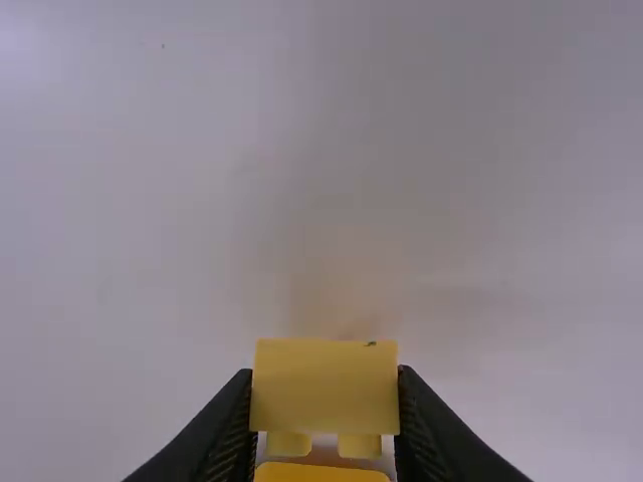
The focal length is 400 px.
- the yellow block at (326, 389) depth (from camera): 3 in
